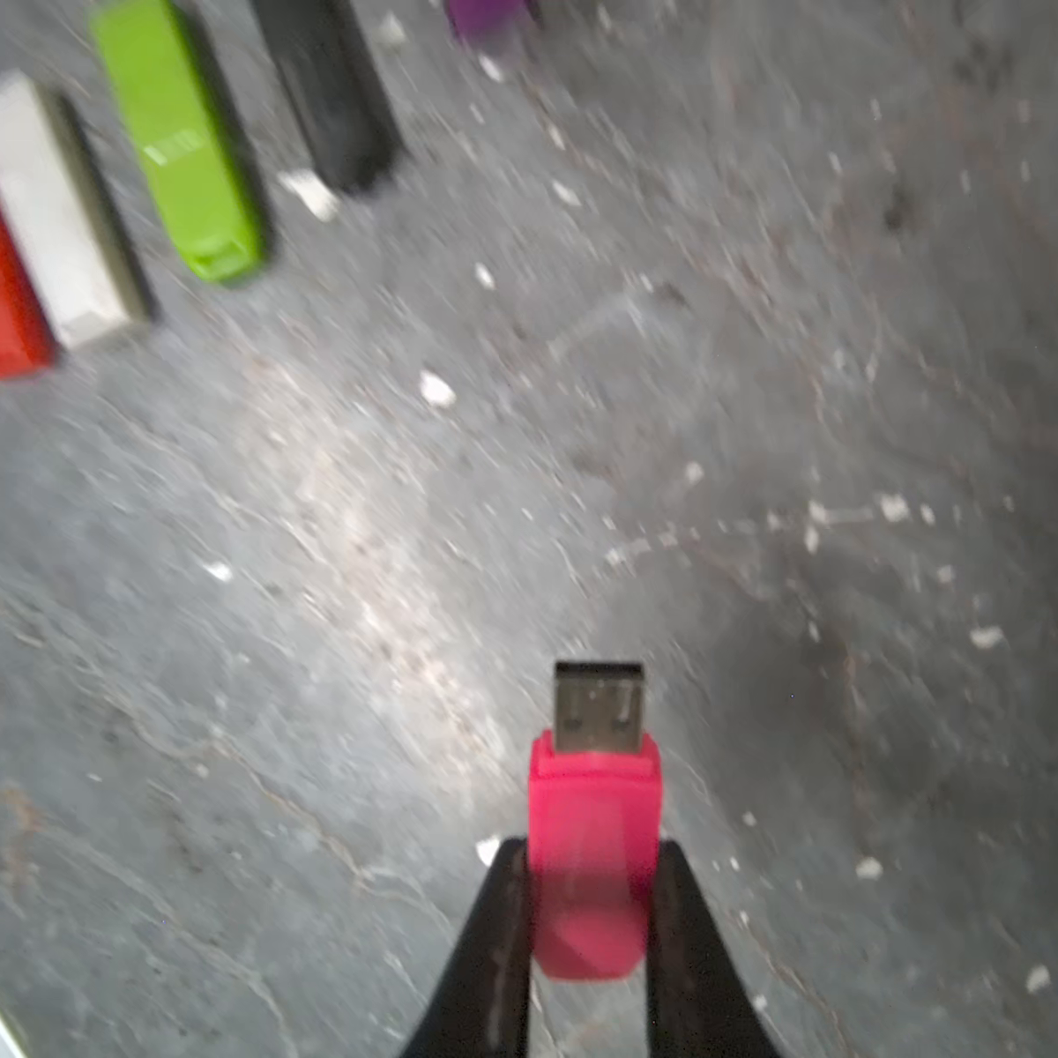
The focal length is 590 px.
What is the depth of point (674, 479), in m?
0.15
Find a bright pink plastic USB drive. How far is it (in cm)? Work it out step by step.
Pixel: (593, 787)
Endpoints: (529, 821), (660, 822)
Apparent size = sqrt((660 - 529)^2 + (822 - 821)^2) = 131 px
Real size ≈ 1.9 cm
Distance = focal length * real size / apparent size = 590 * 1.9 / 131 = 8.6 cm
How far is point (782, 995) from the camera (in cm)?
16.0
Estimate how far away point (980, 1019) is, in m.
0.16
